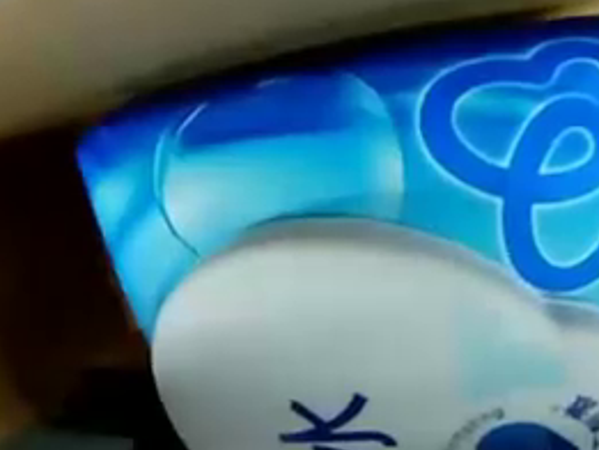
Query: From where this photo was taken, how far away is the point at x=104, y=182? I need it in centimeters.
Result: 8 centimeters
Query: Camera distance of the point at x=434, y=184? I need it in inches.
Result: 2 inches
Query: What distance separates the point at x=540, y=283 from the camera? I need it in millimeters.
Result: 55 millimeters
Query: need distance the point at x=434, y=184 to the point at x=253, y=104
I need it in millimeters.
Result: 26 millimeters
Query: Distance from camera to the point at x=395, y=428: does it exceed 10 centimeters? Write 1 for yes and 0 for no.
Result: 0
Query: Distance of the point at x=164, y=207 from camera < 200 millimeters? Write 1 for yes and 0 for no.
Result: 1
